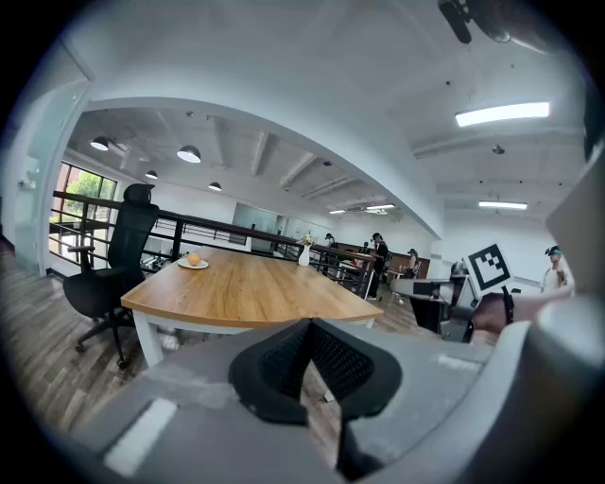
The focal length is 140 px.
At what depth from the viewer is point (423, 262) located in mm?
4022

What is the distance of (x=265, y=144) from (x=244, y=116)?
10.091 ft

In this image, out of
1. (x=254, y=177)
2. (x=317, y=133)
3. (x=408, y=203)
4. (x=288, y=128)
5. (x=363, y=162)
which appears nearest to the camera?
(x=288, y=128)

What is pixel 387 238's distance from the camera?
5289mm

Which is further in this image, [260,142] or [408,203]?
[260,142]

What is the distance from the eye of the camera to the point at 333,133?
5.144 ft

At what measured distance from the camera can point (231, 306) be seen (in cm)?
40.0

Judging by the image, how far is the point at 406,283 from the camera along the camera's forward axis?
0.19 meters

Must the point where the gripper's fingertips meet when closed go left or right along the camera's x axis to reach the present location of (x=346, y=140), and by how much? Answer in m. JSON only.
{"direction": "right", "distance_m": 0.563}

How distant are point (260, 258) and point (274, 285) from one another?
1.914ft

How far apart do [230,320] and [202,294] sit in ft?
0.53

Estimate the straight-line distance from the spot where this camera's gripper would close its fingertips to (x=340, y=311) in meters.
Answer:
0.53

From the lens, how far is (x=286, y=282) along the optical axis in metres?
0.79

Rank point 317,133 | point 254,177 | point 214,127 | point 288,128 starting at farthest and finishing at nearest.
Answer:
point 254,177, point 214,127, point 317,133, point 288,128

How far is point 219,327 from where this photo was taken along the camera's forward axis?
328 millimetres

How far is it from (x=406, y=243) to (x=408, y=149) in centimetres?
344.9

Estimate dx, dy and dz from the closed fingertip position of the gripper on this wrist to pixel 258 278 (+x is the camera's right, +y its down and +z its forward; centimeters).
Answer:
(-25.4, 13.3, 62.1)

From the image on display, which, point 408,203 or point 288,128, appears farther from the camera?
point 408,203

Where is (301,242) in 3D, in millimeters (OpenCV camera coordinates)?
(-34, -11, 1336)

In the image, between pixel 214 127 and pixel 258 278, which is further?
pixel 214 127

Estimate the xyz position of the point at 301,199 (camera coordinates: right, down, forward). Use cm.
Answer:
(-16.5, -201.1, 638.0)

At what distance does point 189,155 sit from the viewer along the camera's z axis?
7.009ft

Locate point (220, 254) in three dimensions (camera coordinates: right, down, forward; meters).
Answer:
(-0.626, 0.083, 0.974)

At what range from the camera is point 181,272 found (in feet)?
1.62

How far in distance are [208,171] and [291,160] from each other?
3.55 metres

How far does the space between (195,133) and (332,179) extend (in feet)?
16.00

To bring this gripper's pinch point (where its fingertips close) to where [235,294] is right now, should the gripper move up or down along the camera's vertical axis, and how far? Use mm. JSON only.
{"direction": "down", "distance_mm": 138}
